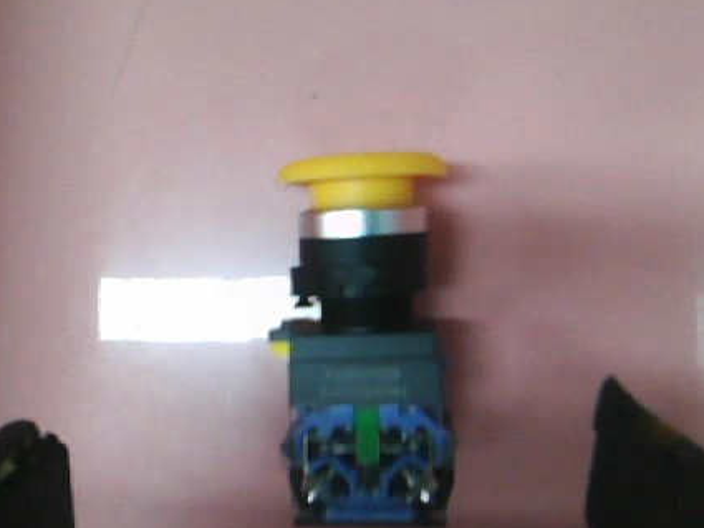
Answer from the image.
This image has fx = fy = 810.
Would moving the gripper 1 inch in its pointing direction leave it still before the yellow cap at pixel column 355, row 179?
yep
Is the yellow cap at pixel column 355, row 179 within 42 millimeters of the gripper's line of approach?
yep
